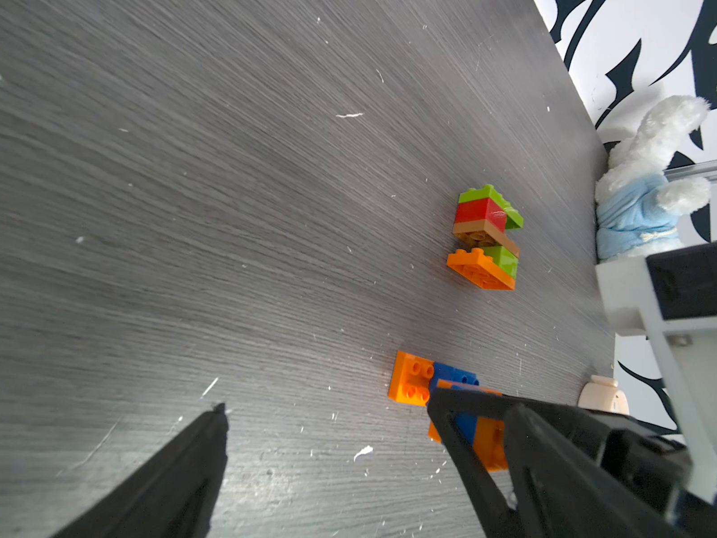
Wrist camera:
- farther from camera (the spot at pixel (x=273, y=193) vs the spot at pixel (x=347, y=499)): The spot at pixel (x=347, y=499).
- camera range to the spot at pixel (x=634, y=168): 486 mm.
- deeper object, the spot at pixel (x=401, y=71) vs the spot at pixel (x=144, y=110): The spot at pixel (x=401, y=71).
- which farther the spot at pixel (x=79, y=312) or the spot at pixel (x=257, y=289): The spot at pixel (x=257, y=289).
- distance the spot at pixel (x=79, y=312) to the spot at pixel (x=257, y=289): 71 mm.
